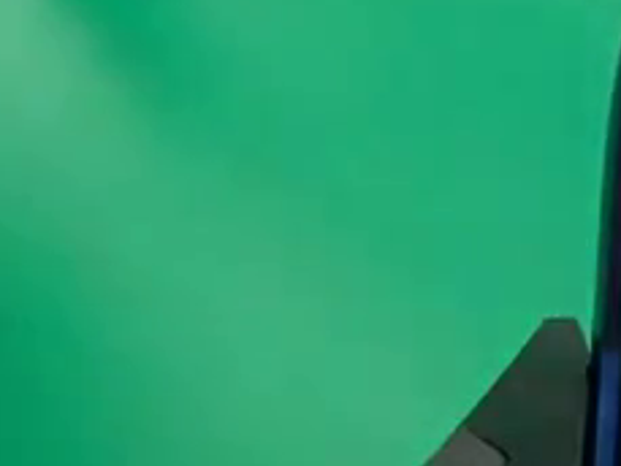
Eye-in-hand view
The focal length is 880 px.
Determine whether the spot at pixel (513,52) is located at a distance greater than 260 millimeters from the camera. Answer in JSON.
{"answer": true}
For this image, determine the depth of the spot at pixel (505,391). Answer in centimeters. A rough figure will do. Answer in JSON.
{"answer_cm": 8}
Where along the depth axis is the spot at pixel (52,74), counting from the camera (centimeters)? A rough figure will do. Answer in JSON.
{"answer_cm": 41}
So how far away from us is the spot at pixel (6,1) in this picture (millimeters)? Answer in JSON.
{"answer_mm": 436}
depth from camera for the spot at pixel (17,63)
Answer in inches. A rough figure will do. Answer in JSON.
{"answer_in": 16}
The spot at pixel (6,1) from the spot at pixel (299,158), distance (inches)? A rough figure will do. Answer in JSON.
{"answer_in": 7}
